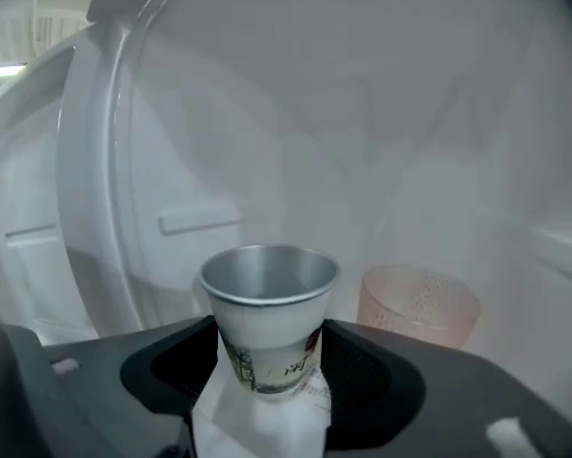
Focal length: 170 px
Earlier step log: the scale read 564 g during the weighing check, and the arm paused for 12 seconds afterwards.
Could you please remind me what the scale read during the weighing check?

564 g

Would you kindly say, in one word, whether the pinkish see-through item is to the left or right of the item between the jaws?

Right

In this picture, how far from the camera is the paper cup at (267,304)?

roughly 2.2 inches

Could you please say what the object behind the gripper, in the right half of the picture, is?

A translucent pink cup

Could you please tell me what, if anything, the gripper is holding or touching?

The gripper appears to be holding a small cup with a printed design between its dark jaws.

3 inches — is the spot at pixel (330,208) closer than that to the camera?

no

